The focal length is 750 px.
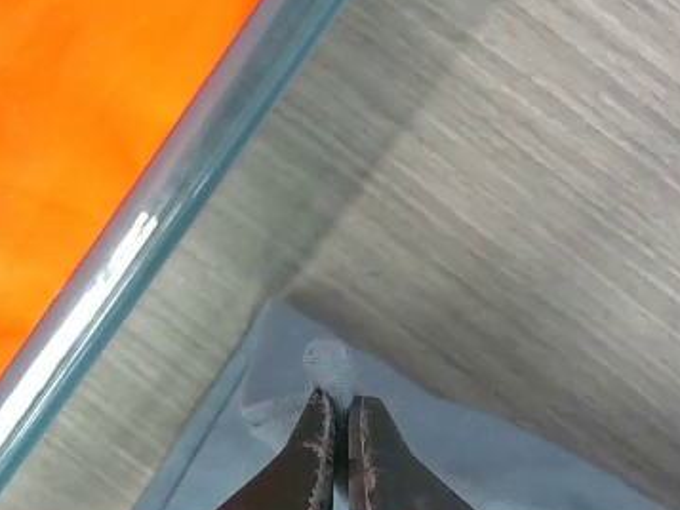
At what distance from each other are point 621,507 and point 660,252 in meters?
0.09

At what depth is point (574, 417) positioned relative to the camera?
24.1 cm

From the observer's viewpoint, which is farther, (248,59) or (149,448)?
(149,448)

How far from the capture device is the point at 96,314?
0.543 feet

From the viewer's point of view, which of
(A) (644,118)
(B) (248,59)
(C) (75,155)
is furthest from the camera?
(A) (644,118)

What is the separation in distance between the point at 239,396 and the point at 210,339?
2.1 cm

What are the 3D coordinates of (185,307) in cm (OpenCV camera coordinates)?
(-5.0, 1.7, 24.6)

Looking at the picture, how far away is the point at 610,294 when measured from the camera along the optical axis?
240 mm

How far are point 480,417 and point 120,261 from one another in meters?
0.13

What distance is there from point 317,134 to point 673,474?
0.16m

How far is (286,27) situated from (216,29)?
0.05 meters

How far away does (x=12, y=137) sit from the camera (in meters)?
0.21

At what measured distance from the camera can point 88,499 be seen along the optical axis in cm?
24.8

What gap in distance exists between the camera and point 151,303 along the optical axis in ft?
0.81

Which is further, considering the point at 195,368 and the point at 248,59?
the point at 195,368

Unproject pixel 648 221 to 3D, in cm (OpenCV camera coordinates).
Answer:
(10.0, -1.1, 23.9)

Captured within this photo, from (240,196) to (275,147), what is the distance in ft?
0.06

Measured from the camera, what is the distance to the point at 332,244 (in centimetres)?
24.3

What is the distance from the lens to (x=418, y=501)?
0.09m

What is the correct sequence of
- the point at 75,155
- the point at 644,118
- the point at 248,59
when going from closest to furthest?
1. the point at 248,59
2. the point at 75,155
3. the point at 644,118

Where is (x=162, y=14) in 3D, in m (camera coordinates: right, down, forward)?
(-0.048, -0.065, 0.209)

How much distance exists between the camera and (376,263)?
0.24m

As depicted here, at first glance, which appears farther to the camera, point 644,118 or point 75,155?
point 644,118
